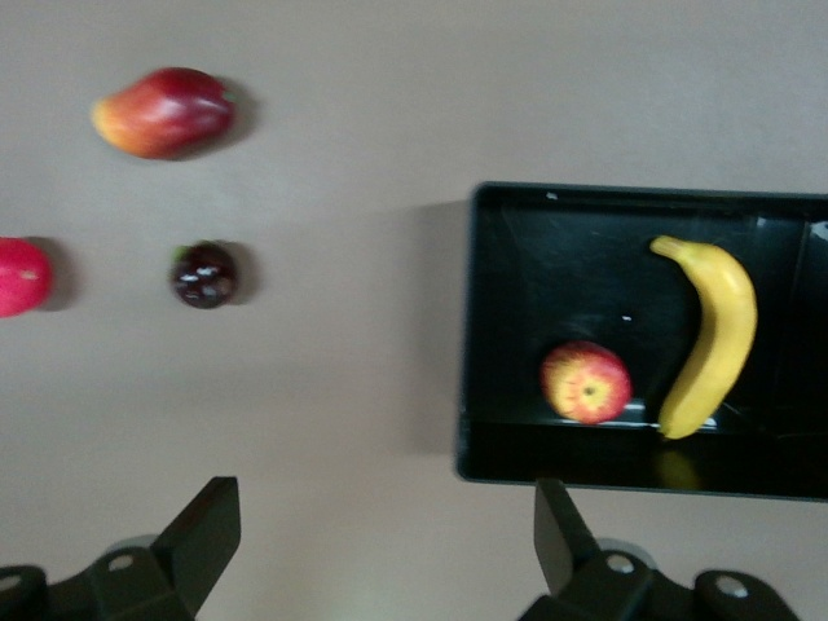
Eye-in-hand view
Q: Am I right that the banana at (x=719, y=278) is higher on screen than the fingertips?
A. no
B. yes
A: B.
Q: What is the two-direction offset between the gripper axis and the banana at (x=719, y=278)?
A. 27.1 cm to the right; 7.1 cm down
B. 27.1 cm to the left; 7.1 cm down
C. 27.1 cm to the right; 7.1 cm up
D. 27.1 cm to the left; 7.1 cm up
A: C.
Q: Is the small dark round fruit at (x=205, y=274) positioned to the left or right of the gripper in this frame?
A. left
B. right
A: A.
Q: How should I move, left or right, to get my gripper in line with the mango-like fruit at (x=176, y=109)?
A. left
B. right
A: A.
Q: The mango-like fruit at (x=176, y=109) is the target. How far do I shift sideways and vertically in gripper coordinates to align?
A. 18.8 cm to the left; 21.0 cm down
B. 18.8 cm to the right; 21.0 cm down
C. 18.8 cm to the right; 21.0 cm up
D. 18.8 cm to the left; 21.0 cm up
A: D.
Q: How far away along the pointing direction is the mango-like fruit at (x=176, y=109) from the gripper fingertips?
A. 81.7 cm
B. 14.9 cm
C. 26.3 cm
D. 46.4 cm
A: C.
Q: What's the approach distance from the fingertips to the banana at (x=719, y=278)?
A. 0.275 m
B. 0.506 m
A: A.
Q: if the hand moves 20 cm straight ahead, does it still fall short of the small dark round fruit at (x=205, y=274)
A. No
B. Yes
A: B.
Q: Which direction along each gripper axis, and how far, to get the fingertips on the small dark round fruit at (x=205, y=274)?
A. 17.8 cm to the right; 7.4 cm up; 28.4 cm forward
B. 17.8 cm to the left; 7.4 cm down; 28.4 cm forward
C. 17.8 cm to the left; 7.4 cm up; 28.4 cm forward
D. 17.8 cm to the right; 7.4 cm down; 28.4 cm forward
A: C.
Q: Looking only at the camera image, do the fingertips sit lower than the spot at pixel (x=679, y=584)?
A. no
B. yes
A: A.
